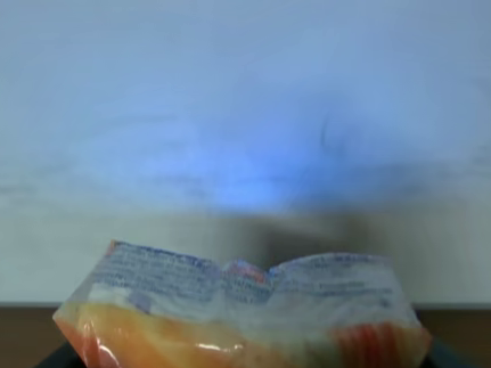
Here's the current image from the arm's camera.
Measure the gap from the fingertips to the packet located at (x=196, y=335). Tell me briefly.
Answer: Approximately 3.4 centimetres.
